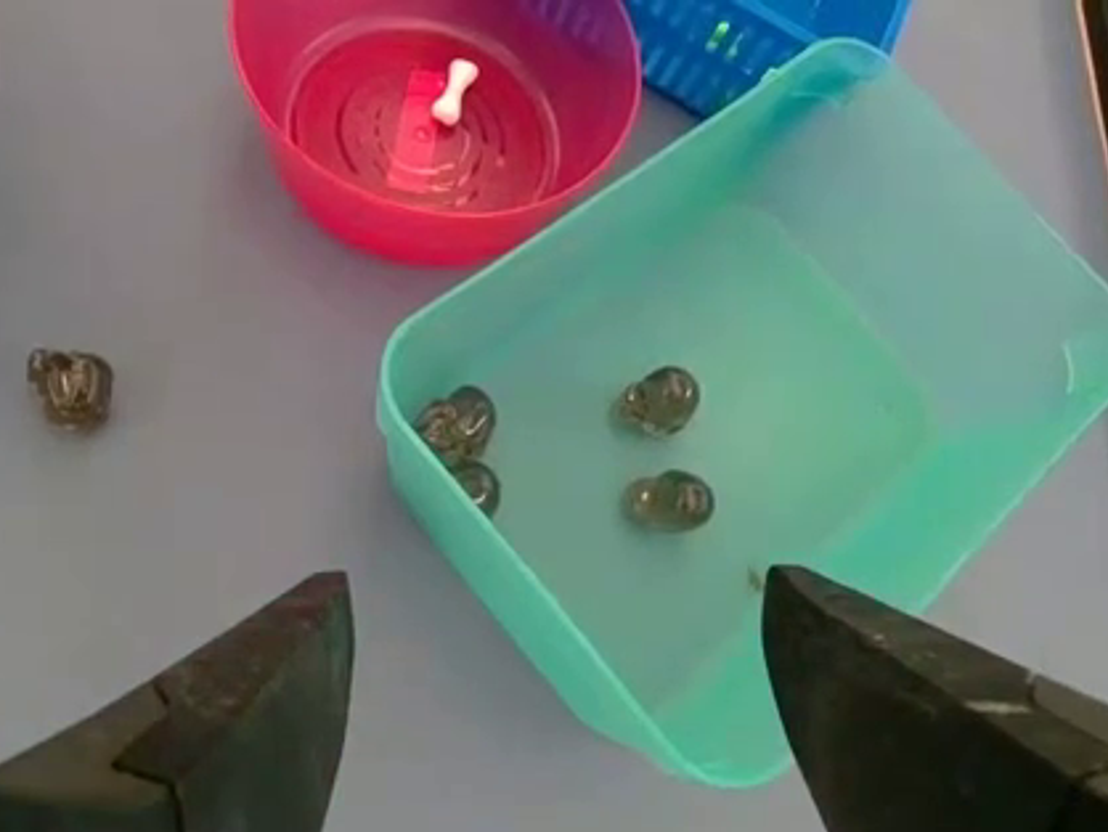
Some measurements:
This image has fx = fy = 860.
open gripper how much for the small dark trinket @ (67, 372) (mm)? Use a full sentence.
The real-world width of the small dark trinket @ (67, 372) is close to 19 millimetres.
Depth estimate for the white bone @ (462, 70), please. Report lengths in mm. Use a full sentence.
The picture puts the white bone @ (462, 70) at a depth of 283 millimetres.
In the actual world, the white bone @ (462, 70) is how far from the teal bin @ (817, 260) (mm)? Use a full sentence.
The teal bin @ (817, 260) lies at a distance from the white bone @ (462, 70) of about 138 millimetres.
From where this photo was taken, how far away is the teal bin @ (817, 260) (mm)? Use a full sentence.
The z-distance from the camera to the teal bin @ (817, 260) is 298 millimetres.
